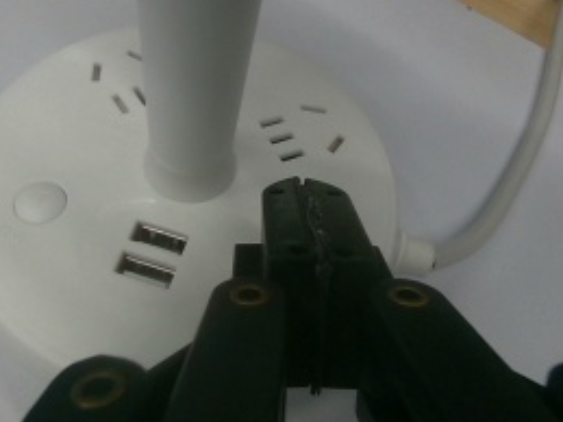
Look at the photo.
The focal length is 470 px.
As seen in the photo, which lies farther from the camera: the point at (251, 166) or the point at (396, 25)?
the point at (396, 25)
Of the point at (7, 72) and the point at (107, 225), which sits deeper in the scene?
the point at (7, 72)
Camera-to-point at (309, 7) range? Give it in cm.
around 21.5 cm
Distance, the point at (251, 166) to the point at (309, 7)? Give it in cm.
around 12.1 cm
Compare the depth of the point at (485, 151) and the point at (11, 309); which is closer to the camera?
the point at (11, 309)
